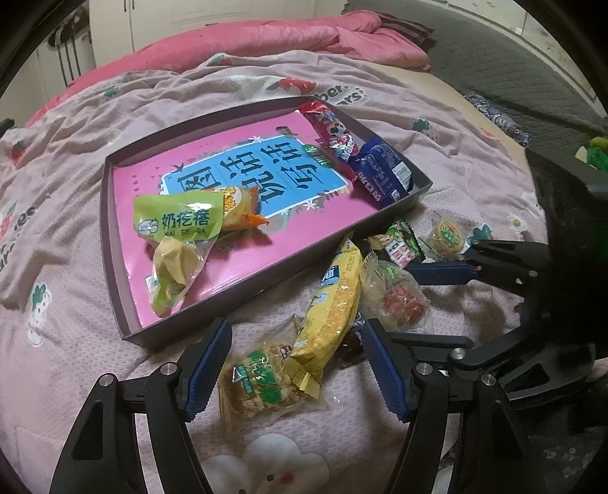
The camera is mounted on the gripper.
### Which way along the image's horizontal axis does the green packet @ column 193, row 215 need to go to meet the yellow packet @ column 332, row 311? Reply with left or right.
Right

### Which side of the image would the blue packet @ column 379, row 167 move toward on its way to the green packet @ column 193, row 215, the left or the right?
Left

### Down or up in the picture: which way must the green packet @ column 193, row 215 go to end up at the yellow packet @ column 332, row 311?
Down

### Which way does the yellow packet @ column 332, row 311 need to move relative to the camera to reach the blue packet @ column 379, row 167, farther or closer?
Farther

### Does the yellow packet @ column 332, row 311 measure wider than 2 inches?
No

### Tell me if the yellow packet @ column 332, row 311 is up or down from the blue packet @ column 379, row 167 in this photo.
Down

